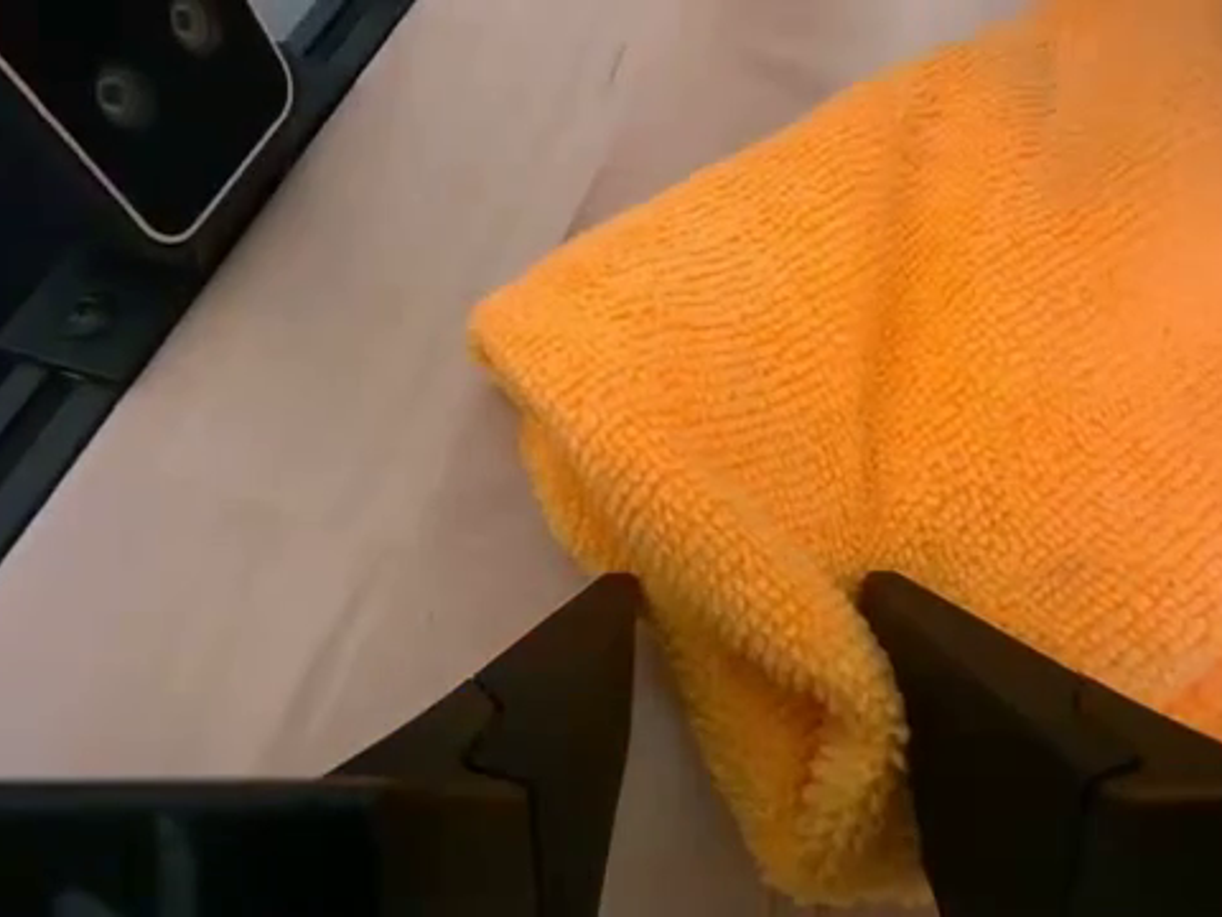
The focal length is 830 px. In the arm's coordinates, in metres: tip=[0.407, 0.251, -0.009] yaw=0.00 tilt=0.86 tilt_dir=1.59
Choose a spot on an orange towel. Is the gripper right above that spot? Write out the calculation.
Orange towel: at (1022, 383)
Going straight down, the gripper lands at: (763, 606)
Error right in the picture ≈ 0.041 m
Error up in the picture ≈ 0.035 m
Picture right, in the arm's axes = (cos(yaw), sin(yaw)) = (cos(0.00), sin(0.00)) = (1.000, 0.000)
Picture up, in the arm's axes = (-sin(yaw), cos(yaw)) = (0.000, 1.000)
Move = error right × picture right + error up × picture up = 0.041 × (1.000, 0.000) + 0.035 × (0.000, 1.000) = (0.041, 0.035) m
Goal = tip + move = (0.407, 0.251) + (0.041, 0.035) = (0.448, 0.286) m
Distance to move = √(0.041² + 0.035²) = 0.054 m
Lined up (within 0.02 m)? 0.054 ≥ 0.02, so no
